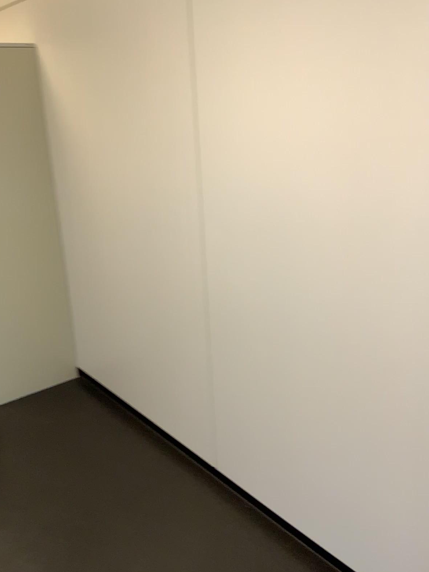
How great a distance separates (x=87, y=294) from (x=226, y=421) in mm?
1228

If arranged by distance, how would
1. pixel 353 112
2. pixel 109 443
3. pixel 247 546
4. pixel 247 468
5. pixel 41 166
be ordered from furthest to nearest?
pixel 41 166 → pixel 109 443 → pixel 247 468 → pixel 247 546 → pixel 353 112

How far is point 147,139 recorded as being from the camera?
2354mm

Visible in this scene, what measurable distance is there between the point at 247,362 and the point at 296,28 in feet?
3.82

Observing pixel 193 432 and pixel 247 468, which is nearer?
pixel 247 468

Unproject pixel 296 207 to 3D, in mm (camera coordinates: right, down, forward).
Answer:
(254, -243, 1775)

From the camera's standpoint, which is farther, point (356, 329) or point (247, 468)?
point (247, 468)

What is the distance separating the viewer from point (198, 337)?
2.40 meters

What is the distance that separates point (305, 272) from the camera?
182 cm

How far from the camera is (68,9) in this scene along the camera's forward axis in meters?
2.62

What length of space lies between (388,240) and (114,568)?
4.98 ft

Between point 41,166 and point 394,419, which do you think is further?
point 41,166

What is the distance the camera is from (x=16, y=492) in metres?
2.53

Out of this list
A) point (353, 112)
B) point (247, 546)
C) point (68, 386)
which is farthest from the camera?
point (68, 386)

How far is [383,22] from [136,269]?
5.32 ft

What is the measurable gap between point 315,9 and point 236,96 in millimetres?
405

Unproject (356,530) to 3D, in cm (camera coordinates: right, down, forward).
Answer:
(46, 80, 191)

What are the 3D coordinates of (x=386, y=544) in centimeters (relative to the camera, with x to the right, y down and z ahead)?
(53, 80, 182)

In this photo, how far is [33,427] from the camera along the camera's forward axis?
3.03 meters

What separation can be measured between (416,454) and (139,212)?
4.95 feet

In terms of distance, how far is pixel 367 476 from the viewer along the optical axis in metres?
1.81

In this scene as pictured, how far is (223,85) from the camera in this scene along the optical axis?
1.90 metres

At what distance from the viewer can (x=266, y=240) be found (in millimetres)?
1921
